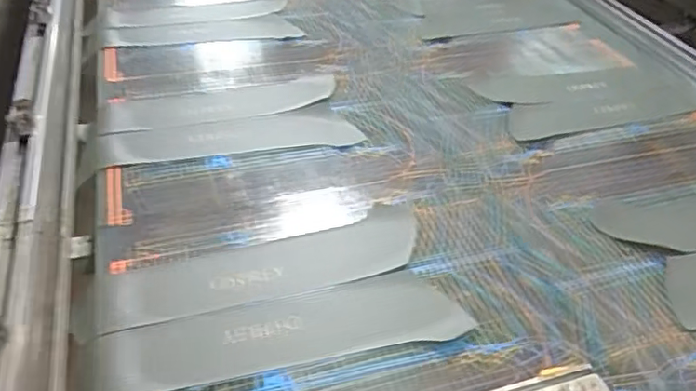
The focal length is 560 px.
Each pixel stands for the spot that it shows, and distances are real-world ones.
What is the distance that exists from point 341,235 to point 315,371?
212mm

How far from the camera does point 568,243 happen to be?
0.797 meters

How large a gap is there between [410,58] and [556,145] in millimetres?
374

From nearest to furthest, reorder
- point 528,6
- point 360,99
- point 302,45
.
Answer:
point 360,99, point 302,45, point 528,6

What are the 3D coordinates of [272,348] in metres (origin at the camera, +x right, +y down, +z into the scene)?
(-0.086, 0.174, 0.636)

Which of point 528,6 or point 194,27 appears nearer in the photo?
point 194,27

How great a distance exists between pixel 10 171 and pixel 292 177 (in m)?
0.405

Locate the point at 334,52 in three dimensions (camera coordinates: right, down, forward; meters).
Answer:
(-0.029, -0.304, 1.194)

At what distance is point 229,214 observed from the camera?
0.798 meters

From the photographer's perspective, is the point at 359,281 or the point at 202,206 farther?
the point at 202,206

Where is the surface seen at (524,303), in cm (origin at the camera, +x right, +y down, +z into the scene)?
(22.1, 13.6, 70.3)

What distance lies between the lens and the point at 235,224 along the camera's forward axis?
2.567 feet

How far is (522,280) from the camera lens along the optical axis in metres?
0.732

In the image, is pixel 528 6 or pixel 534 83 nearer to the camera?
pixel 534 83

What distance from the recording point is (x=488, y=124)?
39.46 inches

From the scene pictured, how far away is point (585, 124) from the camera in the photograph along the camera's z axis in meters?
1.027

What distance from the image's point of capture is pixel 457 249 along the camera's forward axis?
77.4 centimetres

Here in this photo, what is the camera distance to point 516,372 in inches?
24.74

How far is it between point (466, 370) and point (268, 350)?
22.4 cm

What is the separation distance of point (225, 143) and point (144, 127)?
0.148 metres

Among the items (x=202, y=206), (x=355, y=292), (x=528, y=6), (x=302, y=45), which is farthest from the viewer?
(x=528, y=6)

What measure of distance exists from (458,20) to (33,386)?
1.147 meters

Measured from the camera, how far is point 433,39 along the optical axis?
125.7 cm
